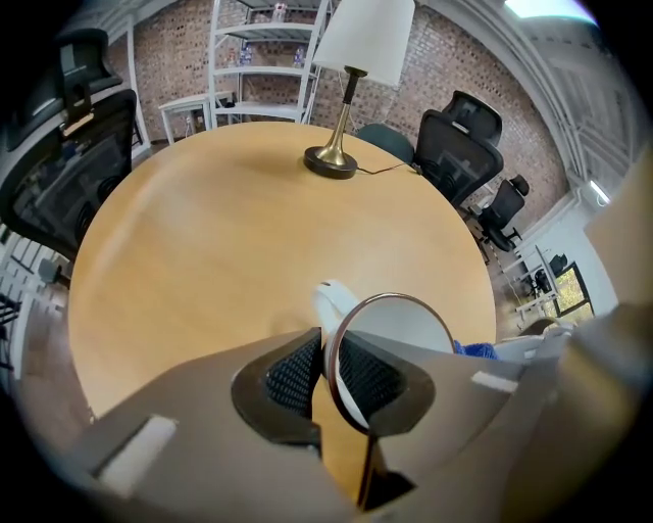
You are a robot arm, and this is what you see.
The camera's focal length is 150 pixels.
Behind the surface at (258, 207), at a greater camera distance, sits the surface at (428, 189), by 22.7 cm.
Straight-line distance, the surface at (306, 157) to the surface at (258, 207): 17.5 cm.
Between the surface at (306, 157) and the surface at (401, 146), the one more in the foreground is the surface at (306, 157).
For the surface at (438, 249) versus the surface at (189, 251), closer to the camera is the surface at (189, 251).
From the viewpoint of this photo, the surface at (369, 257) is 22.0 cm away.
The real-world distance between the surface at (401, 146) and the surface at (189, 251) is approximately 114.7 cm.
